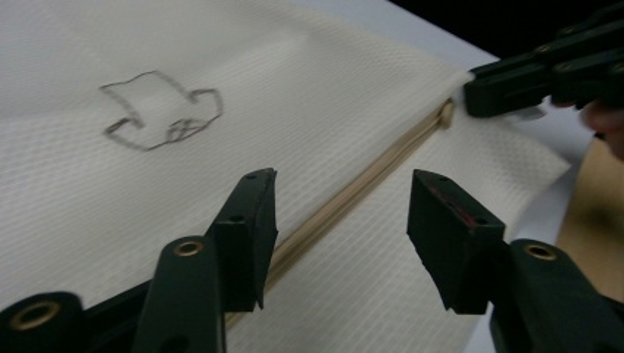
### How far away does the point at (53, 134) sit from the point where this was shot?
6.1 in

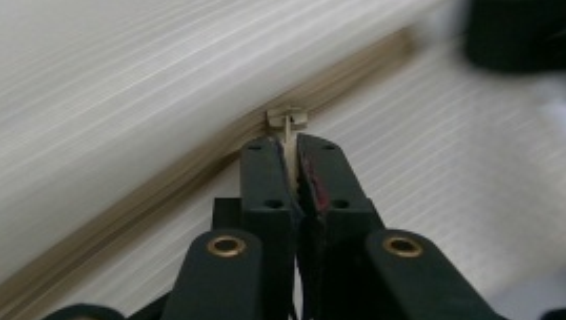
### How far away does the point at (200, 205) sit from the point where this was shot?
5.3 in

